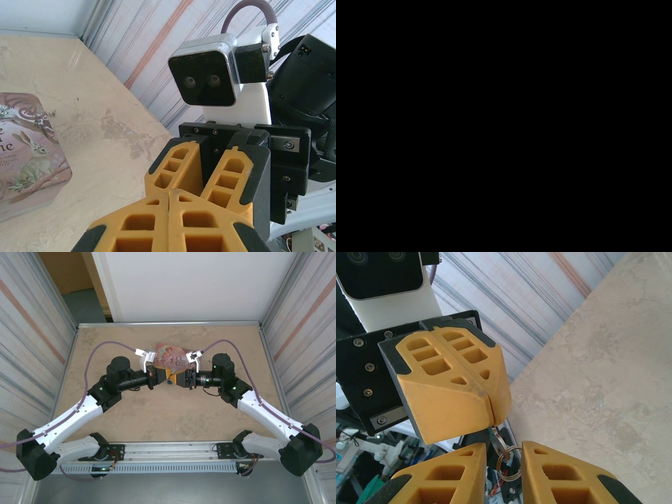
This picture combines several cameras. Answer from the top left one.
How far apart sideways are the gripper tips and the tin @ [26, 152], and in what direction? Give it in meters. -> Best guess: 0.201 meters to the left.
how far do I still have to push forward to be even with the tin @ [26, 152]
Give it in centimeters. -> The tin @ [26, 152] is 17.2 centimeters ahead.
